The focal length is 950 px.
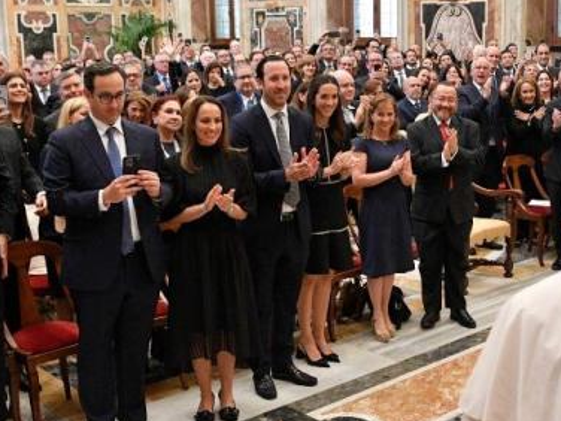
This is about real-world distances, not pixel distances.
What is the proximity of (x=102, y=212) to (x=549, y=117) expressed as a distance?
4.56 metres

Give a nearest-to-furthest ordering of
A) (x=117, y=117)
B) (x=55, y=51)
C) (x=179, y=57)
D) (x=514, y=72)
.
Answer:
(x=117, y=117) → (x=514, y=72) → (x=179, y=57) → (x=55, y=51)

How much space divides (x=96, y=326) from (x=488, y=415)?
2471mm

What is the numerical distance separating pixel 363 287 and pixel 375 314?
41cm

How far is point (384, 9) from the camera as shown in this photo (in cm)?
1531

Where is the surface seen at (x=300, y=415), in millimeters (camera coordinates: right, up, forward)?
(101, -1025, 4730)

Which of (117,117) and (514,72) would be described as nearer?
(117,117)

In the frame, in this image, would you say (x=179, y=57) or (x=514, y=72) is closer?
(x=514, y=72)

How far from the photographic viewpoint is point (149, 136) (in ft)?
14.2

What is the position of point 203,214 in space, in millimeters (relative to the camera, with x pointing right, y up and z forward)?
(-350, -18, 4410)

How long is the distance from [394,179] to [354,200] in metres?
1.40

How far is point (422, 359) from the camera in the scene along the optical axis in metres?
5.50

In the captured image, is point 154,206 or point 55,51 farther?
point 55,51

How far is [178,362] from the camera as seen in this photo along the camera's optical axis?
4.63m

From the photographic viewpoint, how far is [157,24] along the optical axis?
56.2 feet

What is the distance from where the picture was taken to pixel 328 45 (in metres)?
12.1

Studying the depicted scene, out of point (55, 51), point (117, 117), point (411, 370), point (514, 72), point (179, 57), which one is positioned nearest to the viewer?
point (117, 117)

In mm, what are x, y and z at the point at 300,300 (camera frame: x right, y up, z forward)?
(117, -520, 5467)

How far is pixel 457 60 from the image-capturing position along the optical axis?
42.5 feet

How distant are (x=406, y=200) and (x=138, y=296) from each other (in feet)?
6.82

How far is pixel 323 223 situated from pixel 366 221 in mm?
466

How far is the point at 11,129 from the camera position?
5.34 m

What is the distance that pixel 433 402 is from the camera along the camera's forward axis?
4846 mm
